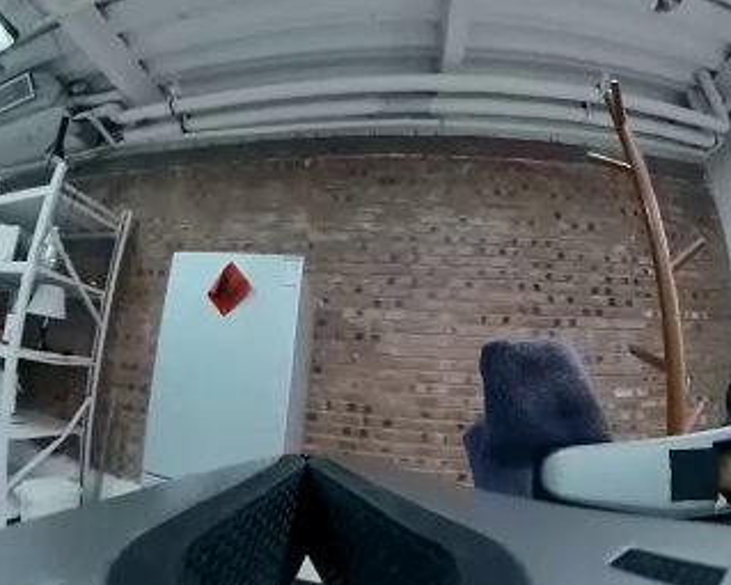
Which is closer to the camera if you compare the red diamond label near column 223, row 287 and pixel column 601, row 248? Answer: the red diamond label near column 223, row 287
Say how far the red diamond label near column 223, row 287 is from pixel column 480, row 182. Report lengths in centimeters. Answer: ~151 centimetres
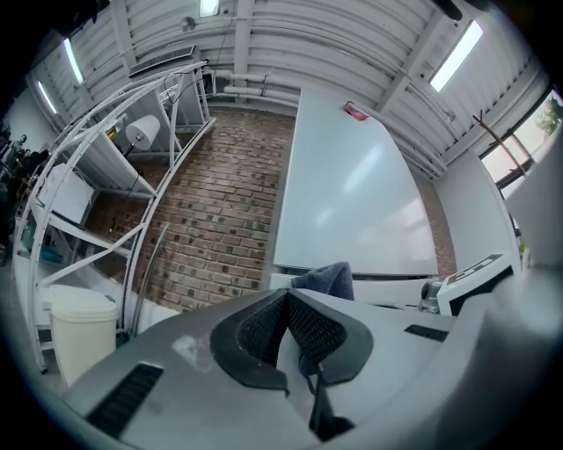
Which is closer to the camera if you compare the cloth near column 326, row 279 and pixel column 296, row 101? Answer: the cloth near column 326, row 279
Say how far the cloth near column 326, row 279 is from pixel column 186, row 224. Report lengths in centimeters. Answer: ~92 centimetres
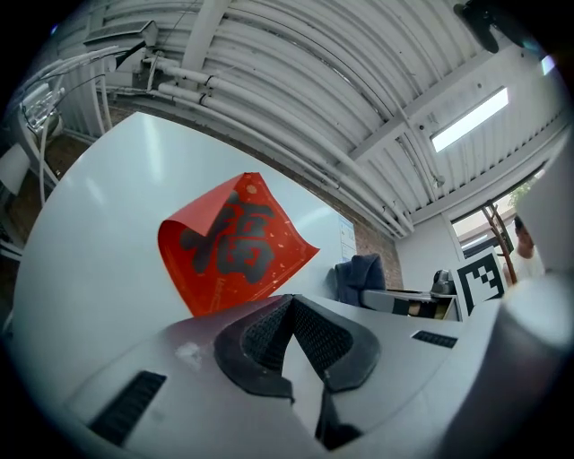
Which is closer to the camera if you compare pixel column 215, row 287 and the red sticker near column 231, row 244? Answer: pixel column 215, row 287
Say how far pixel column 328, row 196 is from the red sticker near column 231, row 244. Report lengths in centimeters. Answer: ~153 centimetres
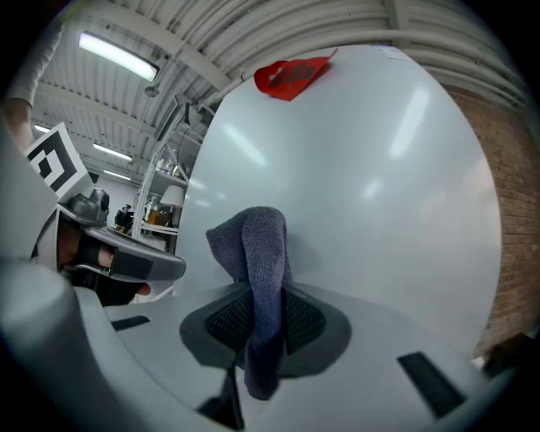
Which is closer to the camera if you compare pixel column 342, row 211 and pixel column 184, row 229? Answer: pixel column 342, row 211
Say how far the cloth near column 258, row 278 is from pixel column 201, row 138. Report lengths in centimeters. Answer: ~140 centimetres
